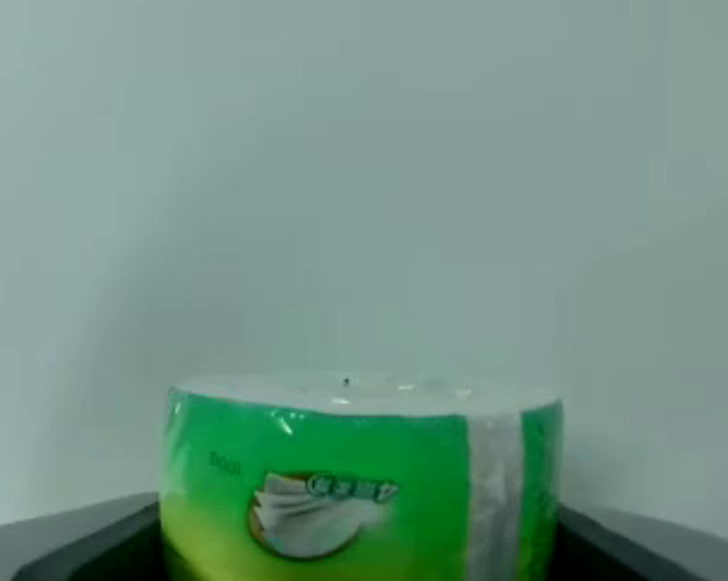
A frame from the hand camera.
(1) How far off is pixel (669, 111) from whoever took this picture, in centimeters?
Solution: 15.2 cm
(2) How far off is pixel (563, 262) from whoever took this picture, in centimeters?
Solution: 15.7 cm
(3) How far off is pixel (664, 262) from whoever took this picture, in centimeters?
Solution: 15.1 cm
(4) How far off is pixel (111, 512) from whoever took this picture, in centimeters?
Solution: 7.1 cm
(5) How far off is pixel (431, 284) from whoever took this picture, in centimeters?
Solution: 16.4 cm
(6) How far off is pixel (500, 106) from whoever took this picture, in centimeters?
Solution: 16.3 cm
